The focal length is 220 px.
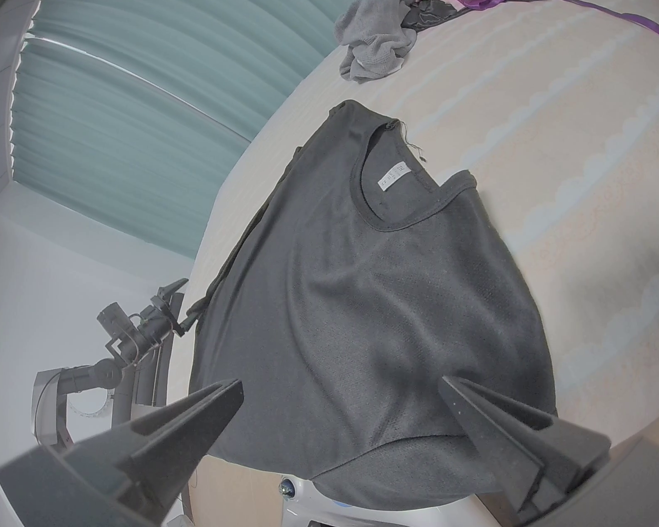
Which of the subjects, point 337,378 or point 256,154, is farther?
point 256,154

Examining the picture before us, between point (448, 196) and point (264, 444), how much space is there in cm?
28.3

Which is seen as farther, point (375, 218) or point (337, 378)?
point (375, 218)

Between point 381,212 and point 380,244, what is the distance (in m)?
0.033

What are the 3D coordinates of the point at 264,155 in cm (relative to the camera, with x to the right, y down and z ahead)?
(-21.8, -36.6, 67.6)

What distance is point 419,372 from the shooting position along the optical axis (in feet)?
0.359

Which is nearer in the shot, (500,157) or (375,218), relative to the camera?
(500,157)

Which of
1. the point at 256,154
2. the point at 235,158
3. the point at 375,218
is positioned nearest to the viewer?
the point at 375,218

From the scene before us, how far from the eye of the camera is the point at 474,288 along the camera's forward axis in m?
0.106

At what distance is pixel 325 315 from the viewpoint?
7.27 inches

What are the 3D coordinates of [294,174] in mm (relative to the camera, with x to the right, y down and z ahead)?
(-56, -142, 332)

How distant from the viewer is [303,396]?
16.5 centimetres

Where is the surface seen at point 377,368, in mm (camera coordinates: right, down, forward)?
(31, 68, 129)

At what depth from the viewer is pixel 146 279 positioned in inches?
74.83

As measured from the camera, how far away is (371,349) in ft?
0.454

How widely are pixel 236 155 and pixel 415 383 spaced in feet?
6.227

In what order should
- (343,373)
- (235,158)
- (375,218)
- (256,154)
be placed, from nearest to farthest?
(343,373), (375,218), (256,154), (235,158)

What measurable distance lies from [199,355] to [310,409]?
0.389m

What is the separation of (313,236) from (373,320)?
0.432 feet

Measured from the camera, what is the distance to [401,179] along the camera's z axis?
0.593 feet

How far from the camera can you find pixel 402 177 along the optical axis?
180mm

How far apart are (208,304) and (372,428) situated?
47.7 cm

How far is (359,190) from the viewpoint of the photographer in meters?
0.216
